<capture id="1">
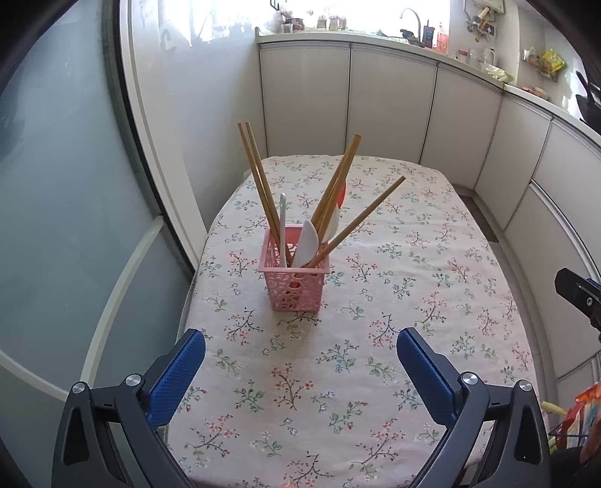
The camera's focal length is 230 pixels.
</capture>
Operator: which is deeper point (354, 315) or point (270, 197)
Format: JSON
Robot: {"result": "point (354, 315)"}
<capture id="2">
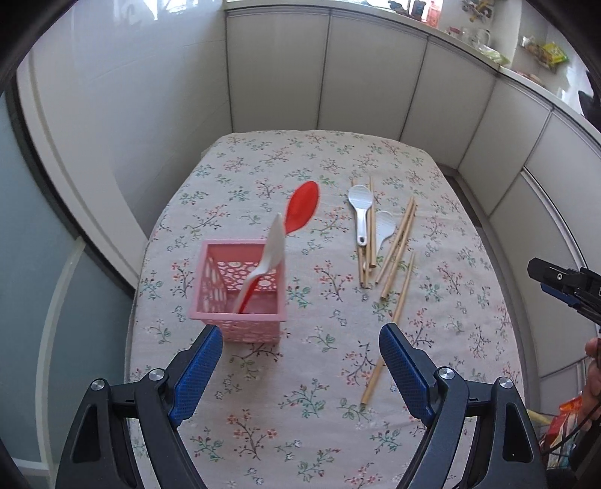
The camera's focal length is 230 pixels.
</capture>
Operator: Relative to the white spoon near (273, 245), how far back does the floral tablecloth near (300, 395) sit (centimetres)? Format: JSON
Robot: {"result_cm": 4.8}
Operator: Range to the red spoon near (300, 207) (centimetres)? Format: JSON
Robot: {"result_cm": 19.1}
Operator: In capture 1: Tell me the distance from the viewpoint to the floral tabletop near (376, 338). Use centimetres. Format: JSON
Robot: {"result_cm": 29.9}
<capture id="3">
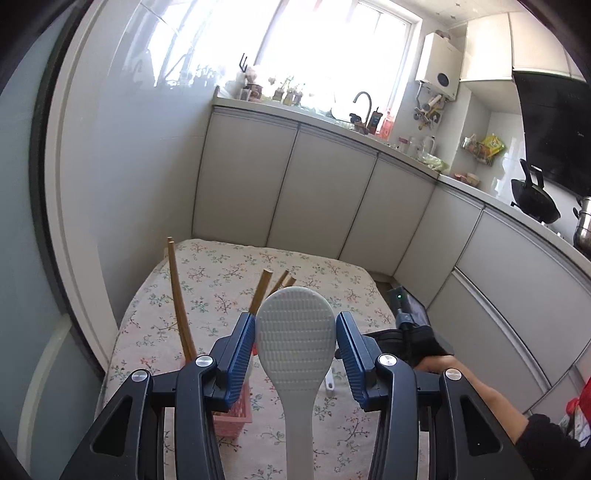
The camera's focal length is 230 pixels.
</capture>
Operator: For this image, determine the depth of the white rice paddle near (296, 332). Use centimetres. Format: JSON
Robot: {"result_cm": 11.3}
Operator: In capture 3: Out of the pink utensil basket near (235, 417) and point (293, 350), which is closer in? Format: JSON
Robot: {"result": "point (293, 350)"}
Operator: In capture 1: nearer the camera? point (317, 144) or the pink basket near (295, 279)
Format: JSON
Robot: {"result": "pink basket near (295, 279)"}
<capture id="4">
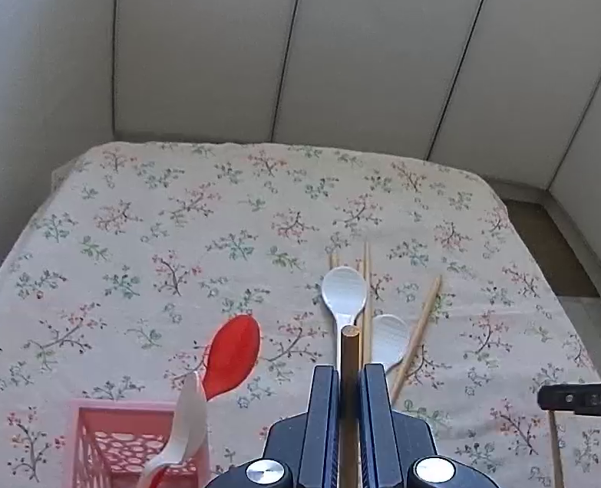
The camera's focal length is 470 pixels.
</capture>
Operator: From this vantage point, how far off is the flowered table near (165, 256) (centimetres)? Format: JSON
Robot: {"result_cm": 47.1}
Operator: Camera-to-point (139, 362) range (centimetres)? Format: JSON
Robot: {"result_cm": 37.1}
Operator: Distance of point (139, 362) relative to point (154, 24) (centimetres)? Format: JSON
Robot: {"result_cm": 83.4}
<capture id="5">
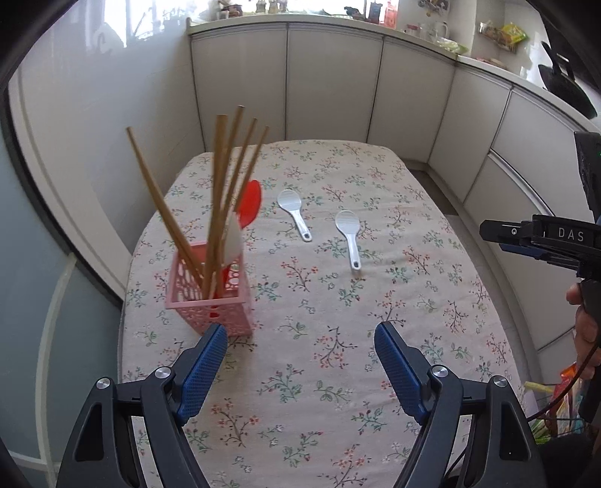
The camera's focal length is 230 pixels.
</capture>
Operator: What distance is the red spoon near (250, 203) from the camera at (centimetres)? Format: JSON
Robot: {"result_cm": 22.0}
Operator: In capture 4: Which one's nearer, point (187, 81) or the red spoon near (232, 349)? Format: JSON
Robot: {"result": "red spoon near (232, 349)"}
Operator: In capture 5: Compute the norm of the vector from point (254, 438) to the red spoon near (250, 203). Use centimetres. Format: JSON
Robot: {"result_cm": 25.4}
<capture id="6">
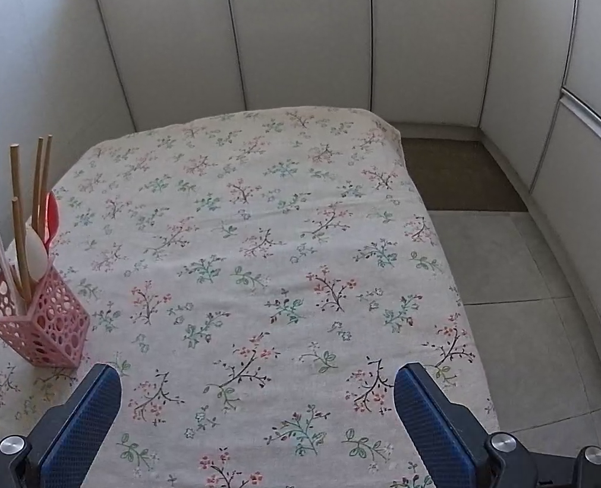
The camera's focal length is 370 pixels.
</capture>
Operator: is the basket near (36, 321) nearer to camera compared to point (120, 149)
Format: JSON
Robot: {"result": true}
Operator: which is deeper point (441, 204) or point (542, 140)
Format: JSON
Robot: {"result": "point (441, 204)"}
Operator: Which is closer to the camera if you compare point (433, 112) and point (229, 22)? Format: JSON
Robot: {"result": "point (229, 22)"}
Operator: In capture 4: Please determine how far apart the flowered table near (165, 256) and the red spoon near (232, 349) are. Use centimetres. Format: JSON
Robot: {"result_cm": 26.2}
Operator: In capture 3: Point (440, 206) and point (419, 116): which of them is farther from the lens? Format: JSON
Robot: {"result": "point (419, 116)"}
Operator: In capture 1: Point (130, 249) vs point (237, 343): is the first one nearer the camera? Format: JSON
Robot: {"result": true}
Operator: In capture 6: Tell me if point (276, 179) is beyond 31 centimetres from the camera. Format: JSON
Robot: {"result": true}
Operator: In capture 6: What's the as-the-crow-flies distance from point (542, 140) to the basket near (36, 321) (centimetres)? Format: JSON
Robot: {"result_cm": 108.5}
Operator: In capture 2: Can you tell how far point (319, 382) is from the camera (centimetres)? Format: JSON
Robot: {"result_cm": 23.7}
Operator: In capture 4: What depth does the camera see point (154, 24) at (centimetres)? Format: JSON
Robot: {"result_cm": 93.5}
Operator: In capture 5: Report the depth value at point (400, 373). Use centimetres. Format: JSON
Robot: {"result_cm": 7.9}
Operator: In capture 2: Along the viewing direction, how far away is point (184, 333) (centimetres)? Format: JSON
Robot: {"result_cm": 25.0}
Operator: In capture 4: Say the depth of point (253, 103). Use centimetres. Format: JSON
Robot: {"result_cm": 107.4}
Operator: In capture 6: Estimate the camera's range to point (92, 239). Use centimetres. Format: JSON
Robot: {"result_cm": 46.1}
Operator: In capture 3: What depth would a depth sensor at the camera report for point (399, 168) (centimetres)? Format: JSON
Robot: {"result_cm": 101.2}
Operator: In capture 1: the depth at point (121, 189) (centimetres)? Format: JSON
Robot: {"result_cm": 20.4}
